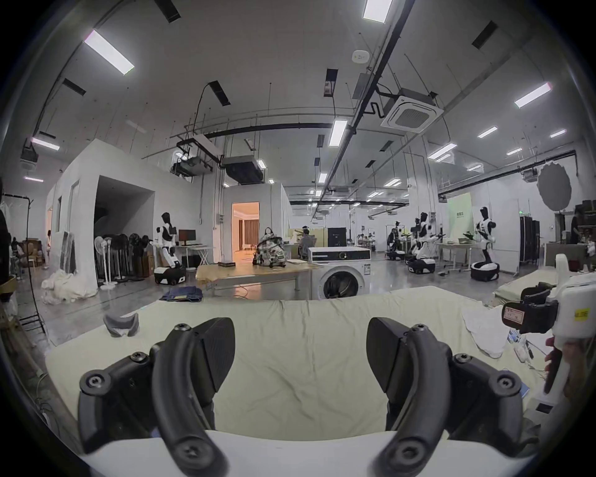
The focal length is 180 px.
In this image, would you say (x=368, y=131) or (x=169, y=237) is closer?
(x=169, y=237)

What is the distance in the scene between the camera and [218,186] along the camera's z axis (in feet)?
19.960

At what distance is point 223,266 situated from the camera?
56.48 inches

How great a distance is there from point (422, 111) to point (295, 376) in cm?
399.8

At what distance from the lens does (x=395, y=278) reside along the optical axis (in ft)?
12.203

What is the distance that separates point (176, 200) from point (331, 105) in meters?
5.893

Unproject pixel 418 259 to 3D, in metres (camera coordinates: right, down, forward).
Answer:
(3.045, 0.505, 3.786)

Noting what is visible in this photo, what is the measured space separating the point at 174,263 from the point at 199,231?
2888 millimetres

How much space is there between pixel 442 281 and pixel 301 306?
367.5 cm

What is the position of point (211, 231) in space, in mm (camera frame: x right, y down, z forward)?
(-3091, -283, 5803)

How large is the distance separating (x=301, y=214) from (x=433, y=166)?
647.9 cm

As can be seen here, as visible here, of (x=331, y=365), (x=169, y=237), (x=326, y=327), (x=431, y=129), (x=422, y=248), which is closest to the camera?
(x=331, y=365)

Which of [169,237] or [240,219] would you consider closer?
[169,237]

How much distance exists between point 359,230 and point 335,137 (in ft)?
16.975

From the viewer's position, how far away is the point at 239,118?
495.6 centimetres

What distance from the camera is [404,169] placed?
249.93 inches

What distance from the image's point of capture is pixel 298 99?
4.384m

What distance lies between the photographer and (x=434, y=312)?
2.267 feet

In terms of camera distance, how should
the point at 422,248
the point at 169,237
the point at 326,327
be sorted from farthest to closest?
the point at 422,248, the point at 169,237, the point at 326,327

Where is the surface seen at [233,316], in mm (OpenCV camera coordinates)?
(-331, 397, 812)

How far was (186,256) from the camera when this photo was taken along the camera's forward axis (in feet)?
15.518

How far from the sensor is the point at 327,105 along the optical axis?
4619mm
